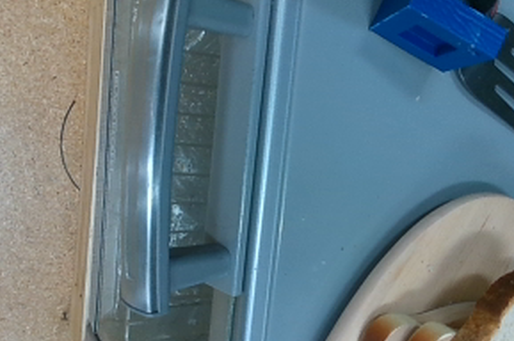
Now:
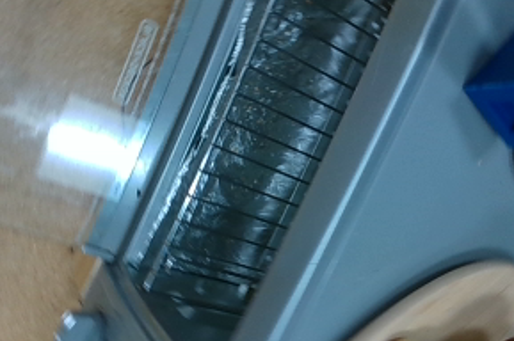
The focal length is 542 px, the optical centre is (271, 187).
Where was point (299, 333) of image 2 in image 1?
out of view
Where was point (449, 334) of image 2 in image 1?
[439, 291]
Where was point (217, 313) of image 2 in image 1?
out of view
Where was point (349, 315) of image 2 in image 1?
[321, 307]
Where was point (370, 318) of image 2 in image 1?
[347, 302]
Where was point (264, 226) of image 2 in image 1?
hidden
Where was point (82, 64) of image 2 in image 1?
[3, 135]
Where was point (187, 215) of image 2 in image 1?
hidden
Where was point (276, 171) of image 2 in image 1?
hidden
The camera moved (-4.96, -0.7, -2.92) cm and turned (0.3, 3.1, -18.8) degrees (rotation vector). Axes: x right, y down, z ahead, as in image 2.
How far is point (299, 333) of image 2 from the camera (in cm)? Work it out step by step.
In image 1: out of view, so can't triangulate
Depth by eye ≈ 27.3 cm
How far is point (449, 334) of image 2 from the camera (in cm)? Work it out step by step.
In image 1: (439, 291)
Lens distortion: small
Without the rotation = (439, 291) rotated by (-0.3, -3.1, 18.8) degrees = (366, 336)
Parallax in x = 366 − 449 = -83 px
Pixels from centre = 366 − 271 = 95 px
Depth = (focal length × move right − pixels from centre × move ahead) ÷ parallax = (542 × (-4.96) − 95 × (-2.92)) ÷ (-83) = (-2688.32 − (-277.4)) ÷ (-83) = -2410.92 ÷ (-83) = 29.0 cm
